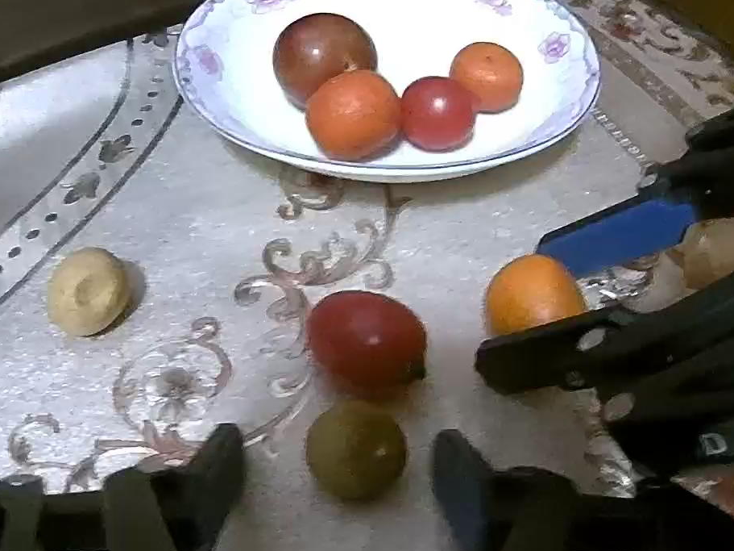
**Would a 1 centimetre slot accommodate the green fruit seen at (355, 448) widthwise? True or false?**
false

**Which is farther out, the green fruit seen at (355, 448) or the dark red fruit seen at (441, 110)?**
the dark red fruit

